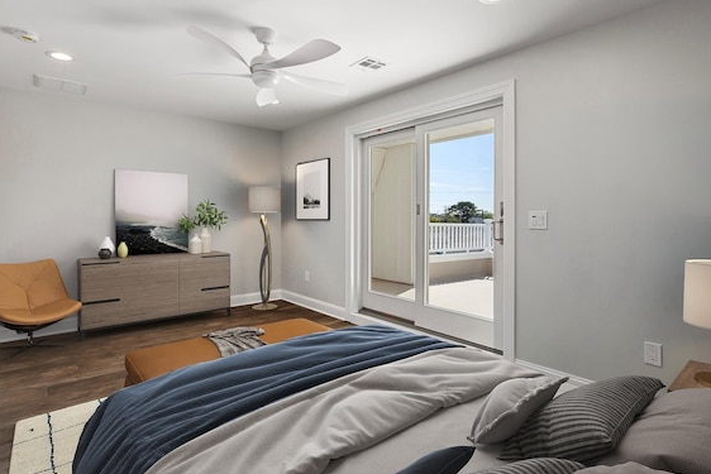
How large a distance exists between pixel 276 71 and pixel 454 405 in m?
2.45

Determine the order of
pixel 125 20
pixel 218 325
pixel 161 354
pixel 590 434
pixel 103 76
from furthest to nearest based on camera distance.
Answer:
pixel 218 325 > pixel 103 76 > pixel 125 20 > pixel 161 354 > pixel 590 434

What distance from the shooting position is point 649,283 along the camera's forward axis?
93.7 inches

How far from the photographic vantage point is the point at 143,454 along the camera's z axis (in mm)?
1103

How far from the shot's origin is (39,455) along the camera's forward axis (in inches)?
78.9

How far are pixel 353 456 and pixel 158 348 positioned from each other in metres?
1.66

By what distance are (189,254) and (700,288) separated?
4469mm

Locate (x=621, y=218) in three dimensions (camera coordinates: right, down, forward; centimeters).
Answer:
(161, -11, 249)

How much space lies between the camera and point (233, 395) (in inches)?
53.8

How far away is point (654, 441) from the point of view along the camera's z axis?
0.90m

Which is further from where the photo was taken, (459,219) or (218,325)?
(218,325)

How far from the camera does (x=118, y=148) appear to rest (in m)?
4.53

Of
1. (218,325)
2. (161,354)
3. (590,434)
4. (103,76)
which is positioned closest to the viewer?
(590,434)

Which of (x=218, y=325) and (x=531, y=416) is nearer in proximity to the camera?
(x=531, y=416)

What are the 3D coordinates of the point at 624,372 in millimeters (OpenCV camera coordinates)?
(1627, 819, 2476)

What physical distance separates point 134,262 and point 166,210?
0.82m

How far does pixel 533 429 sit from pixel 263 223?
4.58m

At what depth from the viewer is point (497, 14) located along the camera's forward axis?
8.18 feet

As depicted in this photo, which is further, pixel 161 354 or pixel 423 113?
pixel 423 113

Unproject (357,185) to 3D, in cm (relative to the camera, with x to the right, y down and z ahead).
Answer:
(2, -57, 457)

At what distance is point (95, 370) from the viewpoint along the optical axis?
3.15m

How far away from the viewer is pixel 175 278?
4.46 metres

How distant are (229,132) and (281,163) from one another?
31.8 inches
